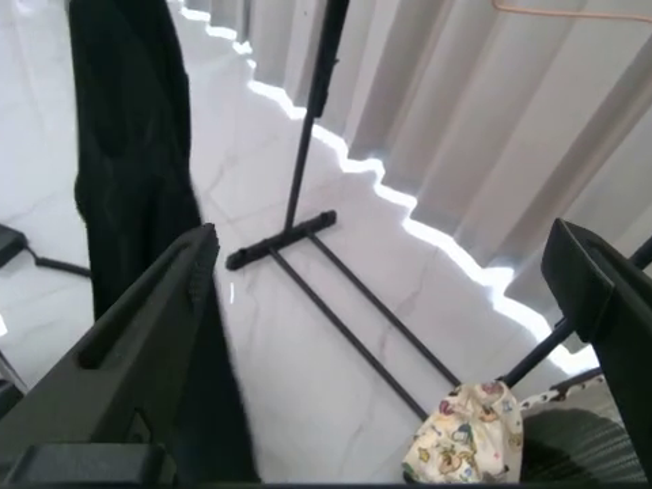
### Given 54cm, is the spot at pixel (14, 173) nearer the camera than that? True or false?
false

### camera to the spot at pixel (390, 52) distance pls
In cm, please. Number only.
134.5

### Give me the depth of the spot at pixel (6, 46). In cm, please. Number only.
167.2

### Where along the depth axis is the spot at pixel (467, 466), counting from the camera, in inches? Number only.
22.4

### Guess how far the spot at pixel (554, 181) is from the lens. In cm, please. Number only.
111.1

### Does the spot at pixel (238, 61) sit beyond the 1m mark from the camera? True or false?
true

